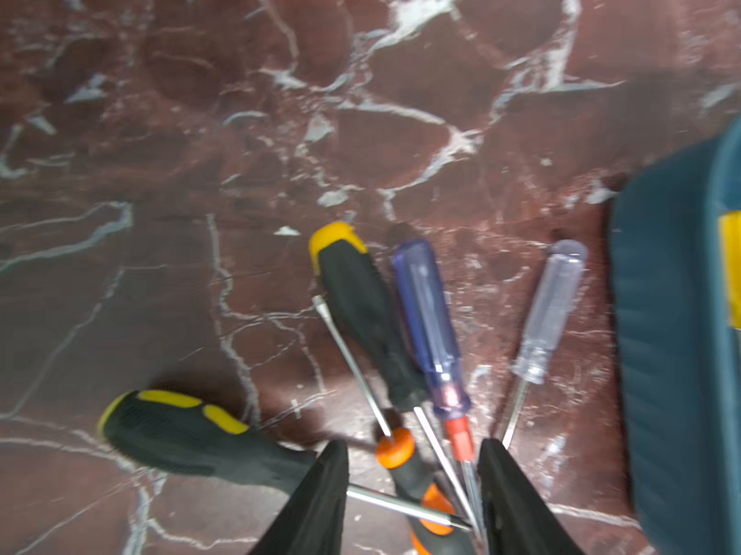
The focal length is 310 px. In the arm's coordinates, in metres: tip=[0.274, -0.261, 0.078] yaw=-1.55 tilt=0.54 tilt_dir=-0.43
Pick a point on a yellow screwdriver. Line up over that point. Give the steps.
Yellow screwdriver: at (736, 222)
Where the gripper would land: (386, 395)
Error right in the picture ≈ 0.209 m
Error up in the picture ≈ 0.080 m
Picture right, in the arm's axes = (cos(yaw), sin(yaw)) = (cos(-1.55), sin(-1.55)) = (0.021, -1.000)
Picture up, in the arm's axes = (-sin(yaw), cos(yaw)) = (1.000, 0.021)
Move = error right × picture right + error up × picture up = 0.209 × (0.021, -1.000) + 0.080 × (1.000, 0.021) = (0.084, -0.207) m
New position = tip + move = (0.274, -0.261) + (0.084, -0.207) = (0.358, -0.468) m
Distance to move = √(0.084² + (-0.207)²) = 0.223 m
Lined up already (within 0.02 m)? 0.223 ≥ 0.02, so no
